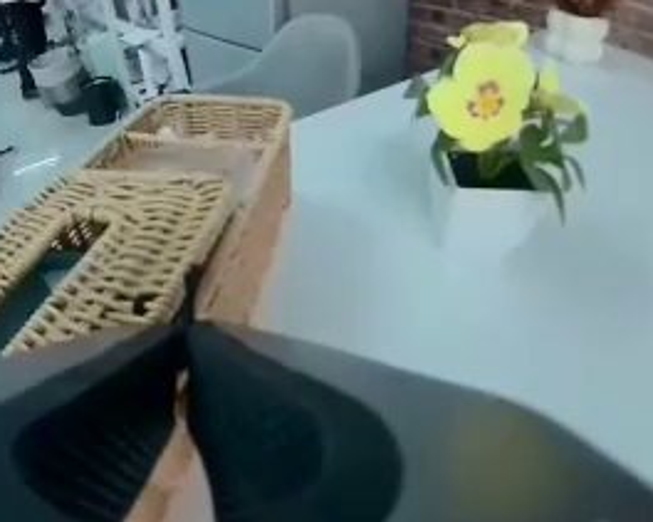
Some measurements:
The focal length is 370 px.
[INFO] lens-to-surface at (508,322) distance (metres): 0.273
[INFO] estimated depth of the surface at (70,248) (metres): 0.174
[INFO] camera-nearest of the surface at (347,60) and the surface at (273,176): surface at (273,176)
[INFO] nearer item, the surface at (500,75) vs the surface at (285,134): surface at (500,75)
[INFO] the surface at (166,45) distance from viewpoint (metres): 1.071
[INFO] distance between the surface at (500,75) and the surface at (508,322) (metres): 0.160
